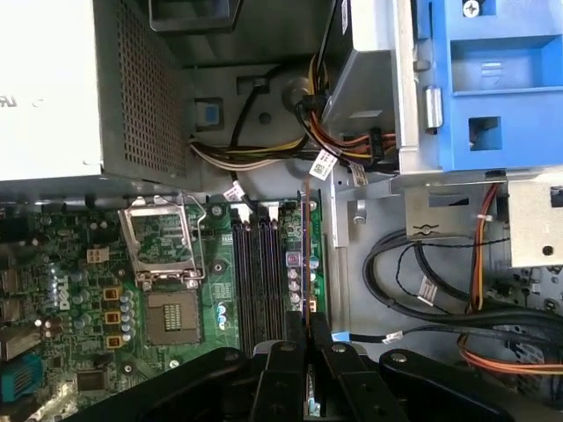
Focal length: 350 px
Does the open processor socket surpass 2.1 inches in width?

no

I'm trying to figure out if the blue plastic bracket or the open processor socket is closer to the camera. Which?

the blue plastic bracket

